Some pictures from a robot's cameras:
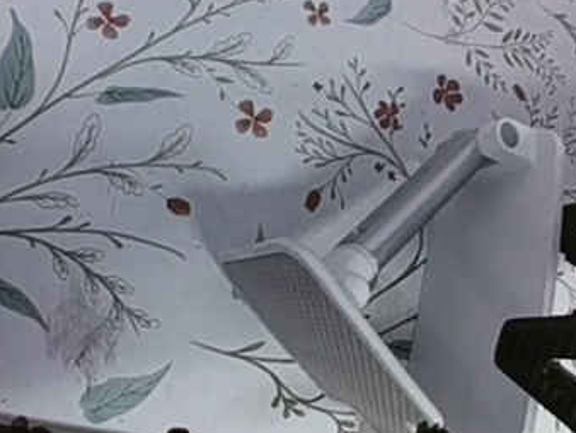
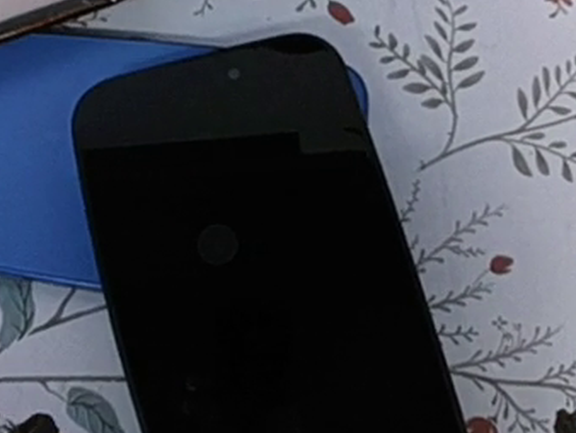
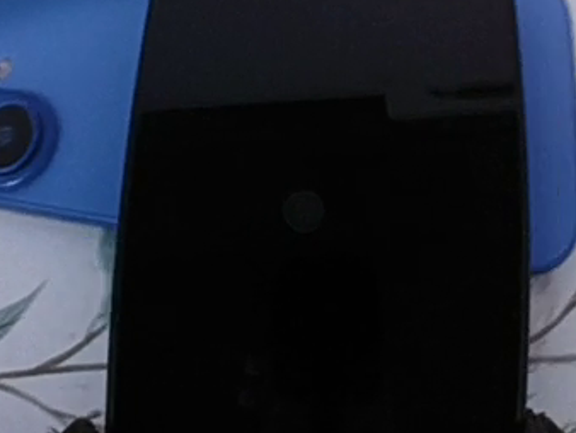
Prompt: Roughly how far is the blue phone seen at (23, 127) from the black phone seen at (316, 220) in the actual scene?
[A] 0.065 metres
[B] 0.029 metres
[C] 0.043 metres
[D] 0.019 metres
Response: A

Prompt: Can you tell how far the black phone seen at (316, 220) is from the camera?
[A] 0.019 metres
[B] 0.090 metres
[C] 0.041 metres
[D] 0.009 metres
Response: B

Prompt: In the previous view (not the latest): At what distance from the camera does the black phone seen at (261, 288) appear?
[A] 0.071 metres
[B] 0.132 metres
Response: B

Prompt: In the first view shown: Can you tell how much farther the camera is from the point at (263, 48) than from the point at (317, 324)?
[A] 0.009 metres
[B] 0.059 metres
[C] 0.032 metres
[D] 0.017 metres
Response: B

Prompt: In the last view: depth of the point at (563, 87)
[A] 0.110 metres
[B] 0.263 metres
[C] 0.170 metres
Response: A

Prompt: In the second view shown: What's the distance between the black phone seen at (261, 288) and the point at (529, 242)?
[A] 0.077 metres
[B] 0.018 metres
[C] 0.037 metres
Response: A

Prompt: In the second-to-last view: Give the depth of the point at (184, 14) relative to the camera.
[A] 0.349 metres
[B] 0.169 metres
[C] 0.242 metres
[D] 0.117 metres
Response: B

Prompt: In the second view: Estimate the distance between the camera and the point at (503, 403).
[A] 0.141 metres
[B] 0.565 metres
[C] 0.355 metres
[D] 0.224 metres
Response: A

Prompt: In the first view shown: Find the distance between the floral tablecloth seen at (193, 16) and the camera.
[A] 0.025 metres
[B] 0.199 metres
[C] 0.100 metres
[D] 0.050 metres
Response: B

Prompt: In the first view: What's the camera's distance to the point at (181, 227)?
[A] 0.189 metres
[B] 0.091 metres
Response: A

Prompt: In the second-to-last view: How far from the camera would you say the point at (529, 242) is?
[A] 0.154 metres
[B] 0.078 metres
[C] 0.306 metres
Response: A

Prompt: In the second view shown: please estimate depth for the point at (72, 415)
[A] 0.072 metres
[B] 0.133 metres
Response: B

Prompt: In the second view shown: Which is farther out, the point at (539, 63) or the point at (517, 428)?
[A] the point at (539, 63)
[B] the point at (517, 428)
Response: A

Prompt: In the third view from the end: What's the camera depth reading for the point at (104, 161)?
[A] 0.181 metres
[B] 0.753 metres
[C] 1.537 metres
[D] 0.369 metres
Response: A

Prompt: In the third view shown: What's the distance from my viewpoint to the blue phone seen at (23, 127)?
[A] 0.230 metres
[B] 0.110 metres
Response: B

